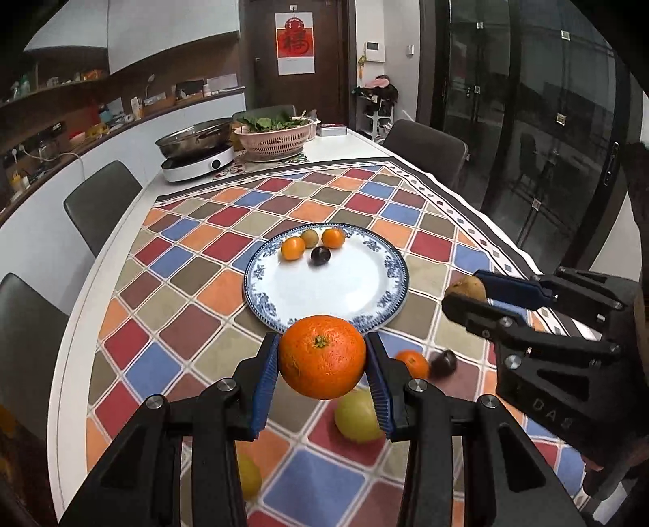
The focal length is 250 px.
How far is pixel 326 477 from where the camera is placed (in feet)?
0.537

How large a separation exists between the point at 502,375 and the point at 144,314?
1.298 ft

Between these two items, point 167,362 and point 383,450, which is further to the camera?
point 167,362

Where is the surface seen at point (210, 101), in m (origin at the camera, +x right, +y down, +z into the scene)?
(-0.790, -1.235, 1.321)

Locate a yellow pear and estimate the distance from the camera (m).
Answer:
(248, 474), 0.140 m

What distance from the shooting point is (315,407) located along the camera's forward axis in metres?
0.213

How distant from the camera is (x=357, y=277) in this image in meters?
0.330

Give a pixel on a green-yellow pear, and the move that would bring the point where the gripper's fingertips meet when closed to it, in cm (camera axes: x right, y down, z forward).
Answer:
(357, 418), offset (2.8, 7.7, 4.1)

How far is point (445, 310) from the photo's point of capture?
135 millimetres

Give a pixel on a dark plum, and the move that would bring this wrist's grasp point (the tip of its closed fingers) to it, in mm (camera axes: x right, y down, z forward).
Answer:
(443,361), offset (122, 51, 87)

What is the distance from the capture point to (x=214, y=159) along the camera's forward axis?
23.92 inches

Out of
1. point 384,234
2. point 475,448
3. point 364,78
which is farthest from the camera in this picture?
point 364,78

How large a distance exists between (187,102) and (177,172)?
1.286m

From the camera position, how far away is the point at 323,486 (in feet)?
0.516

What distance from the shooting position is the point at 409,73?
1.365m

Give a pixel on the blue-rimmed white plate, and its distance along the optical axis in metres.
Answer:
[365, 283], 0.321 metres

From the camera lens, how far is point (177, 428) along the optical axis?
61 millimetres

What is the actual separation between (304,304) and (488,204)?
1.488 m

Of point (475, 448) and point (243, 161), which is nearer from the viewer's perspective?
point (475, 448)

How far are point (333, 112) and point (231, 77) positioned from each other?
1.019m

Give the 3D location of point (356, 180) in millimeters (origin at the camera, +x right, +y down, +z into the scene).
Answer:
(83, -230, 564)
